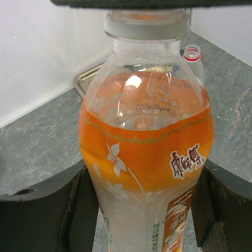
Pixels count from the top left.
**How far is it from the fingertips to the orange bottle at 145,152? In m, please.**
Close to 0.071 metres.

